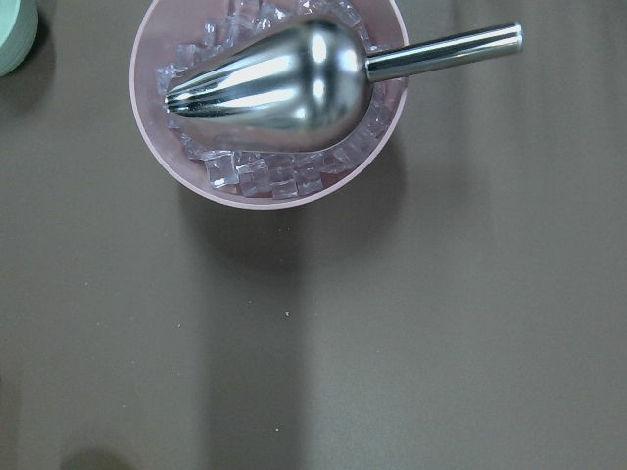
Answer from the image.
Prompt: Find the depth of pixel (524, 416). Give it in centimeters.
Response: 37.0

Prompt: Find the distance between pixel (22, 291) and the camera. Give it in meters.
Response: 0.423

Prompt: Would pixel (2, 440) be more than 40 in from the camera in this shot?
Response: Nope.

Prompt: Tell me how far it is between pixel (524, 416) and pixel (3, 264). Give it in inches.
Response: 19.1

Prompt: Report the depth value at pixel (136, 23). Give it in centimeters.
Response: 43.2

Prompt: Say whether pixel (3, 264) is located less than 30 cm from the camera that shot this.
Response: Nope.

